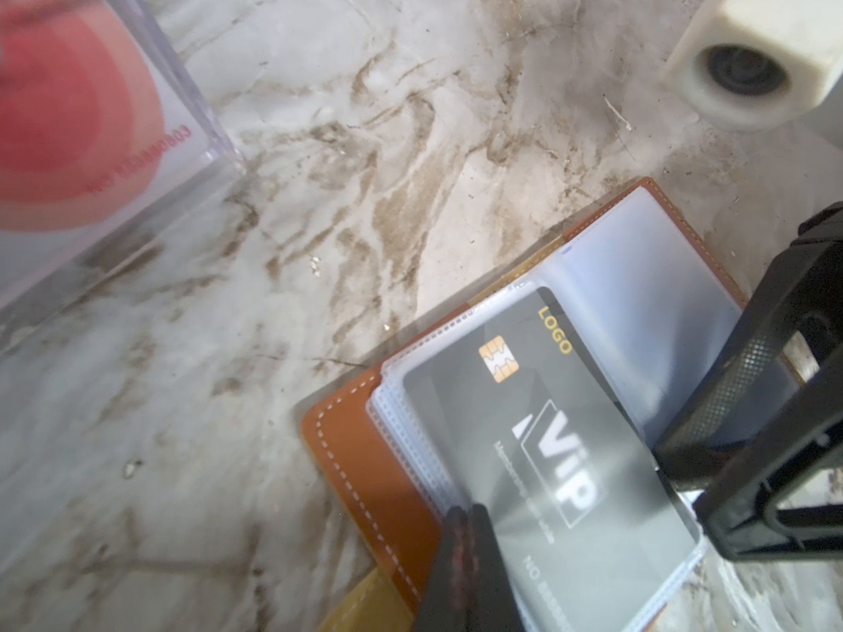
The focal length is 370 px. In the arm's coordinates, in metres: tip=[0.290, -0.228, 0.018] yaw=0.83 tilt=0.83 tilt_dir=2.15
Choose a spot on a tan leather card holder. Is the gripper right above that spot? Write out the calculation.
Tan leather card holder: at (367, 458)
Going straight down, the gripper lands at: (453, 528)
Offset right in the picture ≈ -0.025 m
Offset up in the picture ≈ 0.017 m
Picture right, in the arm's axes = (cos(yaw), sin(yaw)) = (cos(0.83), sin(0.83)) = (0.675, 0.738)
Picture up, in the arm's axes = (-sin(yaw), cos(yaw)) = (-0.738, 0.675)
Move = offset right · picture right + offset up · picture up = -0.025 · (0.675, 0.738) + 0.017 · (-0.738, 0.675) = (-0.029, -0.007) m
Goal = tip + move = (0.290, -0.228) + (-0.029, -0.007) = (0.261, -0.235) m
Distance to move = √((-0.029)² + (-0.007)²) = 0.030 m
Lined up (within 0.02 m)? 0.030 ≥ 0.02, so no
